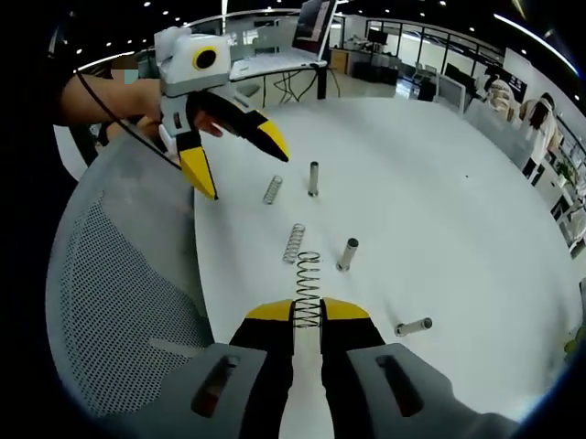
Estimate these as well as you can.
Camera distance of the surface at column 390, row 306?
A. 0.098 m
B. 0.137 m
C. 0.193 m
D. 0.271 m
C. 0.193 m
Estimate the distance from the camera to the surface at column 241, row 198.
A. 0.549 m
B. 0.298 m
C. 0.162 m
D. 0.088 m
B. 0.298 m
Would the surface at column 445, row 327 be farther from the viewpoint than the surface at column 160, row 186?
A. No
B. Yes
A. No
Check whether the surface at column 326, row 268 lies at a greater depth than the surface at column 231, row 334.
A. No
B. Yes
B. Yes
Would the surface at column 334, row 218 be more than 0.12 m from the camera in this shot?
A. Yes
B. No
A. Yes
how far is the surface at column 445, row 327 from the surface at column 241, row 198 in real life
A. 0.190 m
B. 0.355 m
B. 0.355 m
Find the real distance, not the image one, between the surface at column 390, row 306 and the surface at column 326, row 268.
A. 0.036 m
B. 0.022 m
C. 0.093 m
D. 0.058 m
C. 0.093 m
